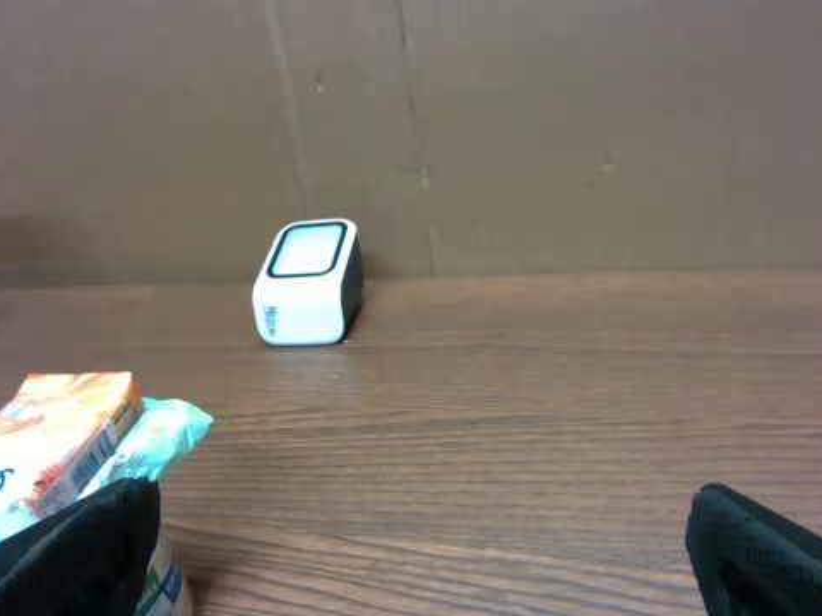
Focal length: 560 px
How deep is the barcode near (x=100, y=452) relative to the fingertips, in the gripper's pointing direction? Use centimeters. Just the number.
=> 11.4
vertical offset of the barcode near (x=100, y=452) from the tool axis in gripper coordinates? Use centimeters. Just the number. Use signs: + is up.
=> -8.2
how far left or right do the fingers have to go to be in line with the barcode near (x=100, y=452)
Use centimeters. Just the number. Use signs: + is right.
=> -13.8
